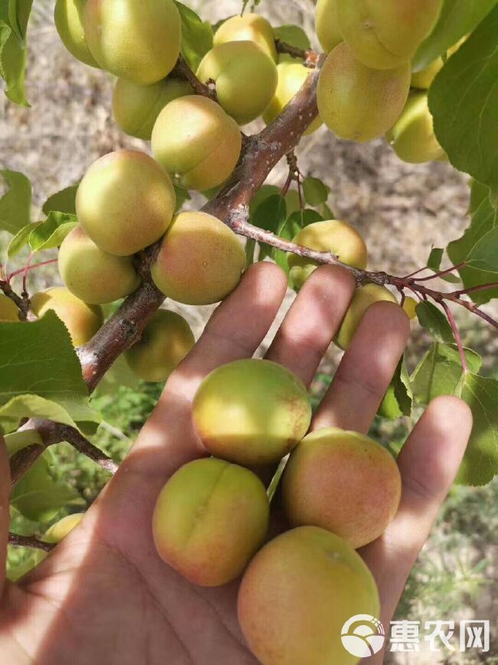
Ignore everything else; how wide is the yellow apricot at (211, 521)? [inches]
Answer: 1.6
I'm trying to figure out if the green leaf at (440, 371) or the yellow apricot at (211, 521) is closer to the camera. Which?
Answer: yellow apricot
